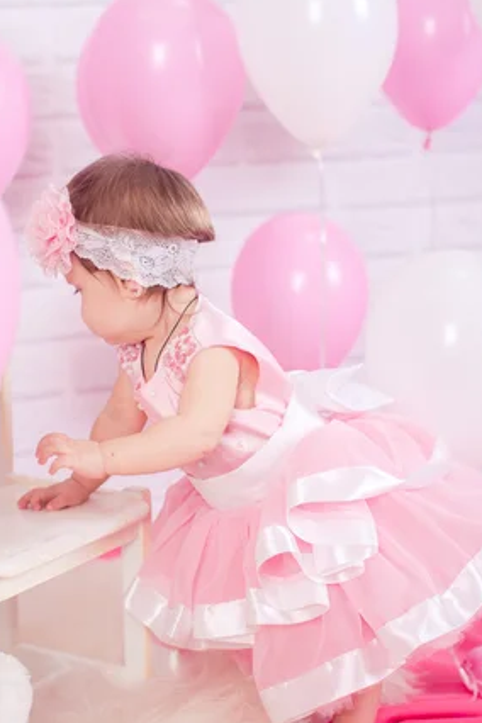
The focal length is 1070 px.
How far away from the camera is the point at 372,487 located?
4.32 ft

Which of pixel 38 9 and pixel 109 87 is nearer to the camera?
pixel 109 87

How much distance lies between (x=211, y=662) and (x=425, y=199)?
4.59 feet

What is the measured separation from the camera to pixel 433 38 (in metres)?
1.98

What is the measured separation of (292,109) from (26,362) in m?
0.78

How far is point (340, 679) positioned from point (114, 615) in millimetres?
641

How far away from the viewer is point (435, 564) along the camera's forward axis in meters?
1.31

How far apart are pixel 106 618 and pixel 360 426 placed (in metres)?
0.60

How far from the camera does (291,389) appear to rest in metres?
1.44

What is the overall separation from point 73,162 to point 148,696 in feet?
3.73

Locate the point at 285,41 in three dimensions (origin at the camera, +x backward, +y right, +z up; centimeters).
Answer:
(-168, 7, 50)

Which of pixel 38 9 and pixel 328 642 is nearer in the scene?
pixel 328 642

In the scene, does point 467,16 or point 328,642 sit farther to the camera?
point 467,16

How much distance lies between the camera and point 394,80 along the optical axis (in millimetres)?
2046

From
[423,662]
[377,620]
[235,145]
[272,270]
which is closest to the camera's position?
[377,620]

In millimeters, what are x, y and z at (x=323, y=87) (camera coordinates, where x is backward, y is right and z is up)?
(-1713, 131, 435)

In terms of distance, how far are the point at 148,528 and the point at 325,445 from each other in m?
0.28

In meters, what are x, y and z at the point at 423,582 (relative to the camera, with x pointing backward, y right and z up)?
(-1.29, 0.22, -0.27)

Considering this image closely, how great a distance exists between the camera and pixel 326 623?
4.17 ft

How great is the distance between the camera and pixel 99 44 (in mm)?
1770

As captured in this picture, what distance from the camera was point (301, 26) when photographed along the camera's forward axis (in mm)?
1670

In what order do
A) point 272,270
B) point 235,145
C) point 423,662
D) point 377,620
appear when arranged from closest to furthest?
point 377,620 → point 423,662 → point 272,270 → point 235,145

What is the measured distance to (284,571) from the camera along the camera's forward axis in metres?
1.29
